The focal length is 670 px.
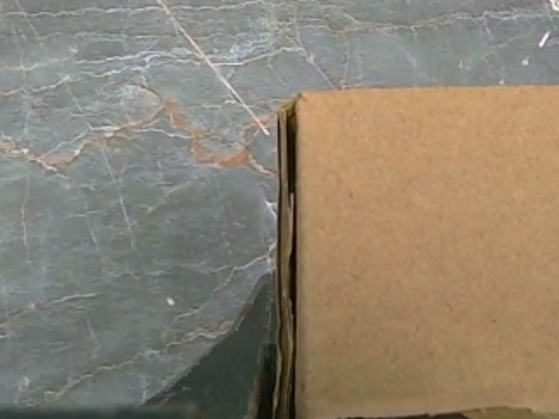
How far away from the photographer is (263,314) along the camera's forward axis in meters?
0.12

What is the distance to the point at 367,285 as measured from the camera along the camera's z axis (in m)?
0.09

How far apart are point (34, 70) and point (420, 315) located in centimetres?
15.7

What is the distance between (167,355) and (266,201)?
5.0cm

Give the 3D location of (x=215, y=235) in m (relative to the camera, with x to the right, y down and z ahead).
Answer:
(-0.017, 0.007, 0.184)

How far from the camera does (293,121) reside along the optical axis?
0.322ft

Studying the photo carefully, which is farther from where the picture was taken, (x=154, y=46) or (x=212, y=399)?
(x=154, y=46)

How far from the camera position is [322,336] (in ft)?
0.27

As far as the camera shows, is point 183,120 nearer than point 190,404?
No

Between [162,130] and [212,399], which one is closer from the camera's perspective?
[212,399]

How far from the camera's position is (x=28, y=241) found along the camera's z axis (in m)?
0.18

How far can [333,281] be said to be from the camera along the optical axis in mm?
86

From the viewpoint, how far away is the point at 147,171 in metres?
0.19

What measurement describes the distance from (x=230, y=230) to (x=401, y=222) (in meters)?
0.10

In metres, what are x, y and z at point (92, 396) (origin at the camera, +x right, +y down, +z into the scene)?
(-0.045, 0.045, 0.164)

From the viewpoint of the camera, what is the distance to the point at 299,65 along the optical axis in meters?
0.21

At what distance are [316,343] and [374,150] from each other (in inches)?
1.13

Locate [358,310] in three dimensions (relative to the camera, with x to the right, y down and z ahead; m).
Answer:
(0.010, 0.013, 0.084)

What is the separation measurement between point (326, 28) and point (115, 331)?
4.53 inches

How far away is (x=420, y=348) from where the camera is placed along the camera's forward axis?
3.23 inches

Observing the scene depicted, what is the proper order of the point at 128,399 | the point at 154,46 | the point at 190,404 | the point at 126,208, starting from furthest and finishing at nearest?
the point at 154,46, the point at 126,208, the point at 128,399, the point at 190,404

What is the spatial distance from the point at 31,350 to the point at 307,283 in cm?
10.7

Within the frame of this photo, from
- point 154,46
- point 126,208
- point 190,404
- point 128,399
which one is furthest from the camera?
point 154,46
